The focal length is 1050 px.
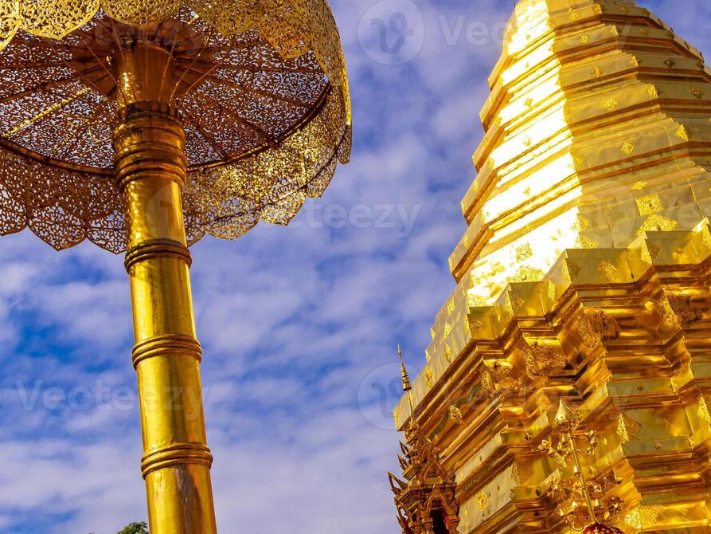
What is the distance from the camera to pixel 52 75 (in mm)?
8944

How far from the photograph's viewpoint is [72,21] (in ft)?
22.6

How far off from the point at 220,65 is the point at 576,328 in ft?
16.0

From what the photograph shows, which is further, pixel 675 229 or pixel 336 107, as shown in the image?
pixel 675 229

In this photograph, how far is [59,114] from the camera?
30.9ft

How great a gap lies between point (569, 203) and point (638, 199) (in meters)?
0.91

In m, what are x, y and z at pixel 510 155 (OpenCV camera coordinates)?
(2.10, -1.50, 14.09)

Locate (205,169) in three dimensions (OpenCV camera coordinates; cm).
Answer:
(-145, -95, 1037)

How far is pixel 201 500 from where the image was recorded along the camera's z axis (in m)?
6.53

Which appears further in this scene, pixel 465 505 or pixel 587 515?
pixel 465 505

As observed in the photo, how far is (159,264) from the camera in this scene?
708cm

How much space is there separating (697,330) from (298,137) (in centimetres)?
463

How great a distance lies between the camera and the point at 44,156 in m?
9.73

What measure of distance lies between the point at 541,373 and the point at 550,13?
6.15 metres

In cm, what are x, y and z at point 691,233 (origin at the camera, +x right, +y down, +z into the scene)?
(358, -36, 1095)

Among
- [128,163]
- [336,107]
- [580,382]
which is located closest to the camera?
[128,163]

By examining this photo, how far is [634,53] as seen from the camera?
14.3 meters

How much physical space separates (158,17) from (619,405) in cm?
618

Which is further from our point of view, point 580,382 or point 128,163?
point 580,382

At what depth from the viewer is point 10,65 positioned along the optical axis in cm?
856

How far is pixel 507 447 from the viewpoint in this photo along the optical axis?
1151cm

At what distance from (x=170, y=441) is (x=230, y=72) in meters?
3.87

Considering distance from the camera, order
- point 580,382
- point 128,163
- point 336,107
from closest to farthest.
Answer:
1. point 128,163
2. point 336,107
3. point 580,382
